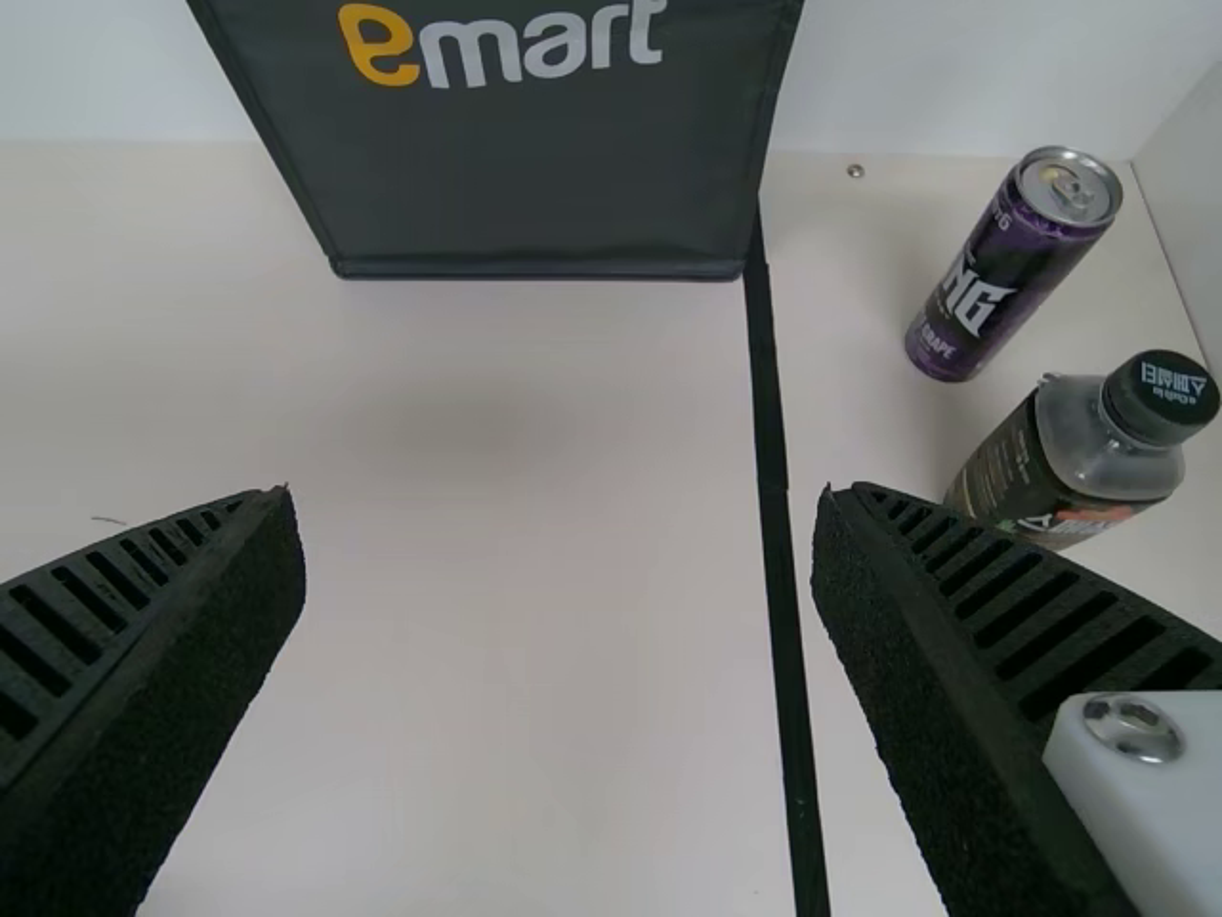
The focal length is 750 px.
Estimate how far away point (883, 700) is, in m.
0.083
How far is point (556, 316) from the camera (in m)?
0.521
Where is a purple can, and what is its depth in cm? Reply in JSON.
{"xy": [1058, 199], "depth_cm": 37.8}
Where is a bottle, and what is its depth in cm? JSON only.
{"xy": [1089, 453], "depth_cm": 33.8}
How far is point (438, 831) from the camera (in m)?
0.384
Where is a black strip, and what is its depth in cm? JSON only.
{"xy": [808, 864], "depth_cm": 38.1}
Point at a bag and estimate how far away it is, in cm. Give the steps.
Location: (493, 138)
Edge pixels: (262, 139), (766, 139)
Apparent span = 766 − 262 = 504 px
Real span ≈ 28.2 cm
Depth = focal length × real span ÷ apparent span = 750 × 28.2 ÷ 504 = 42.0 cm
